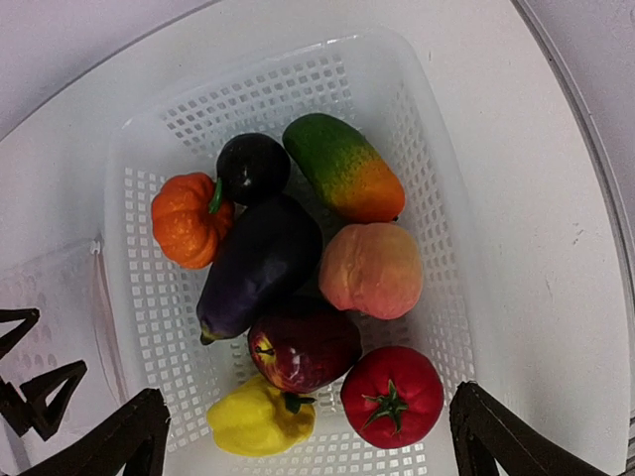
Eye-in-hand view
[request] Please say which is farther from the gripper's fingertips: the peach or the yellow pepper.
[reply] The yellow pepper
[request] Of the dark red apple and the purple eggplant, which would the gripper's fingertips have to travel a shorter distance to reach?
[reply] The dark red apple
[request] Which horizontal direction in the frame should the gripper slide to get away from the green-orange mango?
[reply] Left
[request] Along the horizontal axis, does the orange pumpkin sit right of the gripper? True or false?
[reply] False
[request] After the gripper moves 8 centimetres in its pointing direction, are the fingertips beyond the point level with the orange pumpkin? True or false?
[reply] False
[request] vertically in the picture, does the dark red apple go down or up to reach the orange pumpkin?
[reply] Up
